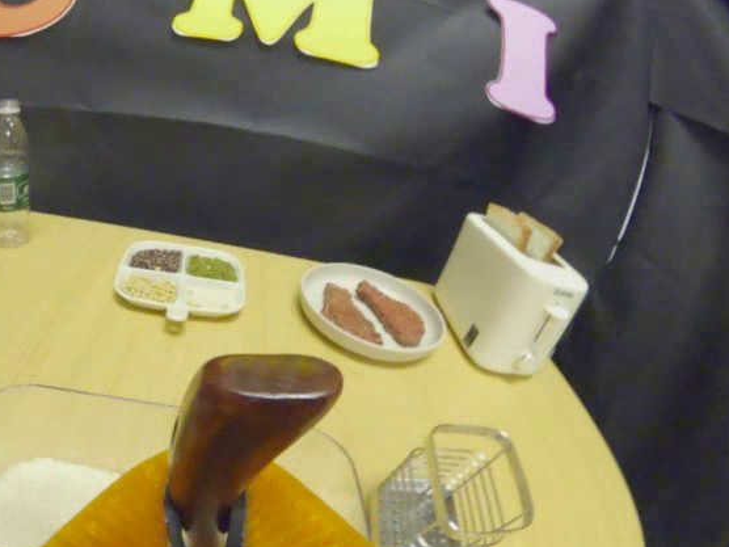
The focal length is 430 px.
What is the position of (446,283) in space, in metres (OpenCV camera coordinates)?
(0.132, 0.017, 0.662)

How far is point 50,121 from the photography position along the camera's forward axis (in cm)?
52.4

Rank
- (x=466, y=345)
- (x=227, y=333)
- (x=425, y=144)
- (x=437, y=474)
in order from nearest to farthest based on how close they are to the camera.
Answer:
(x=437, y=474) → (x=227, y=333) → (x=466, y=345) → (x=425, y=144)

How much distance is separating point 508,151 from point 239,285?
640 millimetres

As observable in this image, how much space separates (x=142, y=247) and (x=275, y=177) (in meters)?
0.279

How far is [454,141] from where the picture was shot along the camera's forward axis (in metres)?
0.774

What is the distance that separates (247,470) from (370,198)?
715 mm

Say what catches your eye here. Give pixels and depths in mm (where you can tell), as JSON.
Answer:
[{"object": "wooden spoon", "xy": [236, 430], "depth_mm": 74}, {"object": "water bottle", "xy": [5, 175]}, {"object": "wire chopstick holder", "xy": [453, 489]}, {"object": "wooden table", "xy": [66, 306], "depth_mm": 361}]

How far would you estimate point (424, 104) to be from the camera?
0.730 m

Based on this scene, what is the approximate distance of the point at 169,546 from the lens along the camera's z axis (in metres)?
0.072

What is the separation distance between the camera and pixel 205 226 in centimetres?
69.2

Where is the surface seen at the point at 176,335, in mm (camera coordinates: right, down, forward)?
(-189, 72, 394)

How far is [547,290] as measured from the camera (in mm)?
481

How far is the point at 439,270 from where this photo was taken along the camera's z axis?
2.884ft

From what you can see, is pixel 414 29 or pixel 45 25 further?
pixel 414 29

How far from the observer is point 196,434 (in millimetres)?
76

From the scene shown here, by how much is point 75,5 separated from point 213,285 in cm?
60.6

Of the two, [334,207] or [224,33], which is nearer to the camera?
[224,33]
